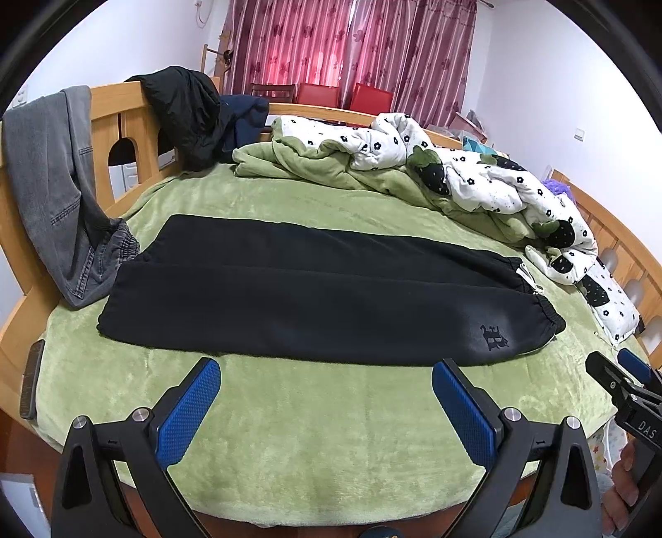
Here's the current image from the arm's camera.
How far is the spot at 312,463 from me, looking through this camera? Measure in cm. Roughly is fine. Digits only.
23
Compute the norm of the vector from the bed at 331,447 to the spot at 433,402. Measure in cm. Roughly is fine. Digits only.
15
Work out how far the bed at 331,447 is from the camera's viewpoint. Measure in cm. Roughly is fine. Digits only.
25
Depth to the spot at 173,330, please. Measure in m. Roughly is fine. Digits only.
0.31
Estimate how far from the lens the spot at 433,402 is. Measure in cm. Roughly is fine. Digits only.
30
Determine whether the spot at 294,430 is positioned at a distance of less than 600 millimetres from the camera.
yes
